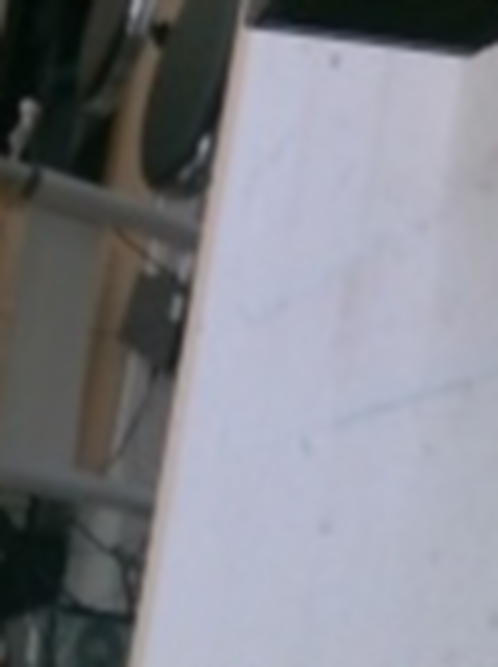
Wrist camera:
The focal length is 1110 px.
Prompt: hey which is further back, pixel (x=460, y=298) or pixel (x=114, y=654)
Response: pixel (x=114, y=654)

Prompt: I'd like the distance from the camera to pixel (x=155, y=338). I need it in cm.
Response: 256.7cm

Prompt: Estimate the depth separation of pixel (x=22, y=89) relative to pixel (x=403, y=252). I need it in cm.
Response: 268.7cm

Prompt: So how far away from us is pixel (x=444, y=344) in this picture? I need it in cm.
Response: 29.4cm

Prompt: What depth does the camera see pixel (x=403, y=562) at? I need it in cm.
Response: 28.3cm

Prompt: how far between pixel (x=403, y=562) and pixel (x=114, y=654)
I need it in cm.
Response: 148.6cm

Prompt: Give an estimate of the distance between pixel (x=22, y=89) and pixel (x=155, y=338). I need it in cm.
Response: 87.7cm

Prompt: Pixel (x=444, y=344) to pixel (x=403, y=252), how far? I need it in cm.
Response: 4.5cm

